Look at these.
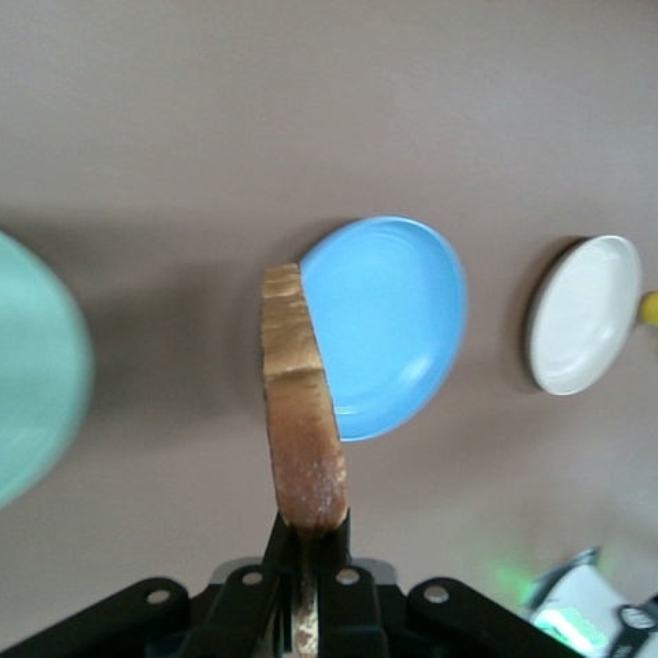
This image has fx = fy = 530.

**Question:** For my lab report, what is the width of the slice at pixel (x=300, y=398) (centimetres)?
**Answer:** 1.8

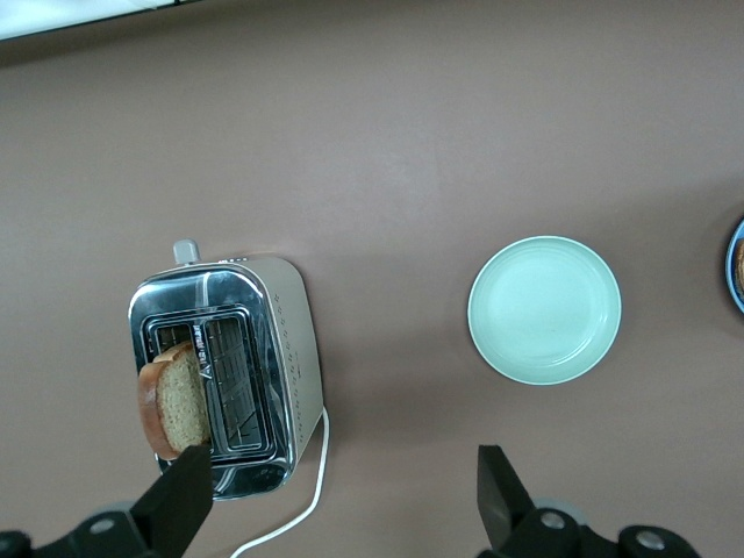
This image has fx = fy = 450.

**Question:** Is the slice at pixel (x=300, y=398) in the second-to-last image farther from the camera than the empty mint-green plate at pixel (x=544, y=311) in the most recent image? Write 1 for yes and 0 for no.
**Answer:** 0

